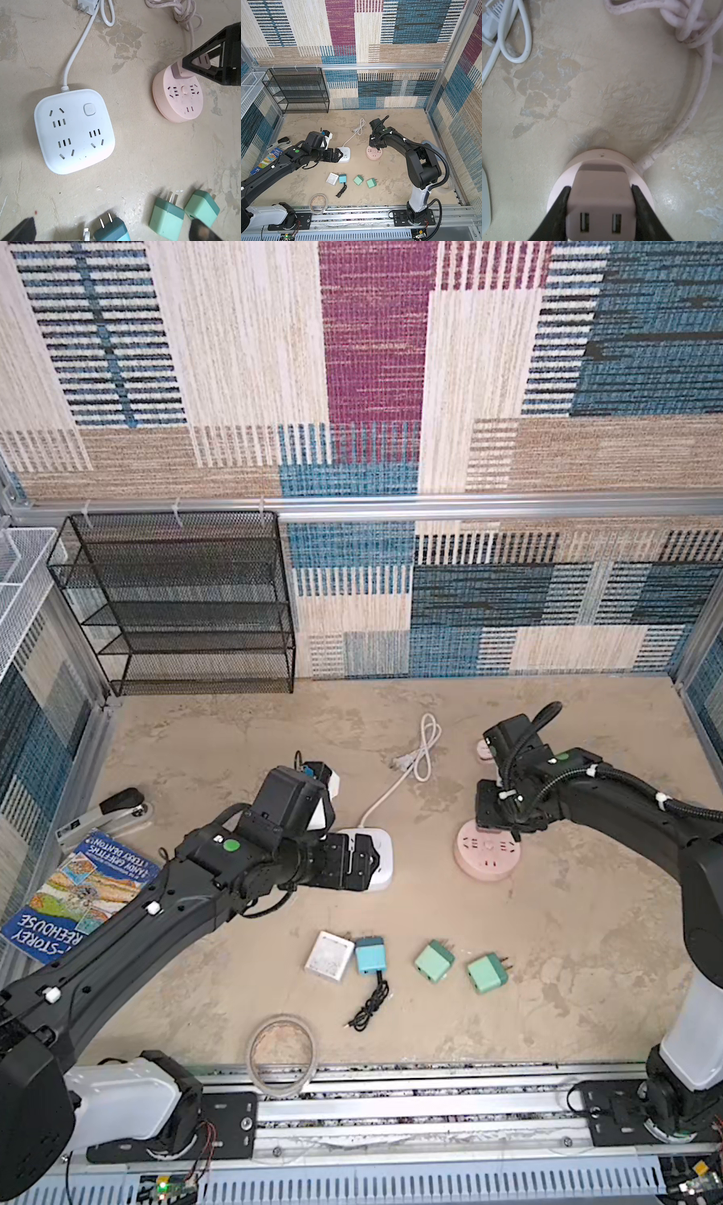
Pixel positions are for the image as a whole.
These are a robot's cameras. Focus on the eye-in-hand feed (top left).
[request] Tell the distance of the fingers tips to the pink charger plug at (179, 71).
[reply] My estimate: 25.1 cm.
